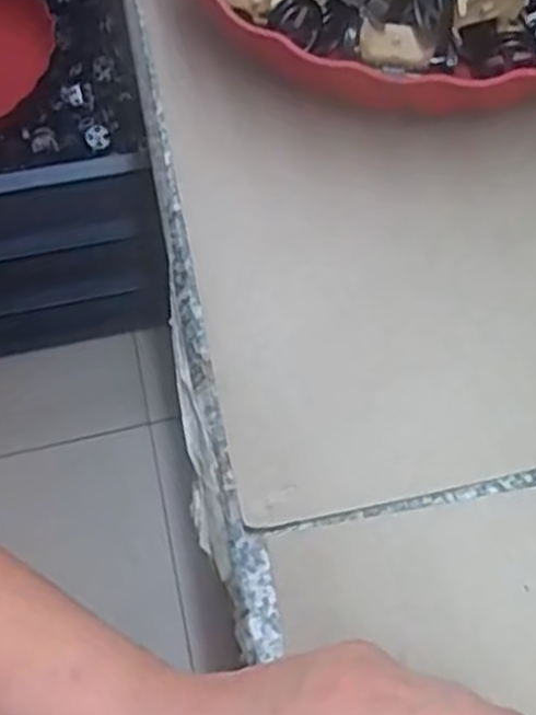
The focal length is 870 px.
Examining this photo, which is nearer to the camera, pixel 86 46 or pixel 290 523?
pixel 290 523

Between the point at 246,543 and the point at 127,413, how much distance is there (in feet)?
2.821

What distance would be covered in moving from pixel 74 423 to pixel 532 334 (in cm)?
89.0

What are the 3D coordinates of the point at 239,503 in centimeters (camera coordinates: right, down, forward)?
(-1.0, 5.1, 30.9)

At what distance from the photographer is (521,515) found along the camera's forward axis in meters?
0.308

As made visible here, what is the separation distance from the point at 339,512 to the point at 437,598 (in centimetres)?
4.4

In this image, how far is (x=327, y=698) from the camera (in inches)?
8.80

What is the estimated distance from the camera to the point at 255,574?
0.301 meters

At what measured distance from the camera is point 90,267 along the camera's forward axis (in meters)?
1.046

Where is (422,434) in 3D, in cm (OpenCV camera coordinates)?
(5.7, 2.8, 31.8)

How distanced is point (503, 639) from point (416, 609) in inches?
1.21

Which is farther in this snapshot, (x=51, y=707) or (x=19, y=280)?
(x=19, y=280)

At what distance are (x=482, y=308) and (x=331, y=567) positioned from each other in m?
0.119

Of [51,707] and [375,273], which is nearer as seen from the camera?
[51,707]

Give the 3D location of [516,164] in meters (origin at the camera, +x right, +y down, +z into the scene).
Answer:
(0.109, -0.084, 0.373)

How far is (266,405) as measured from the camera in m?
0.325

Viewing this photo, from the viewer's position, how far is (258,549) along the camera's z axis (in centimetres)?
30.5

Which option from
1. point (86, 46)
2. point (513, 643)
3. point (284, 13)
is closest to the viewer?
point (513, 643)

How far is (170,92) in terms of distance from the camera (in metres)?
0.394

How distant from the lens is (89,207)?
928mm

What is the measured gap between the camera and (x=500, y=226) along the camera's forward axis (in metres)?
0.359

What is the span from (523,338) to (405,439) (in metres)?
0.065

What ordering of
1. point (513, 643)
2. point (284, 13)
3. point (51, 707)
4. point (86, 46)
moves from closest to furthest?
point (51, 707) → point (513, 643) → point (284, 13) → point (86, 46)
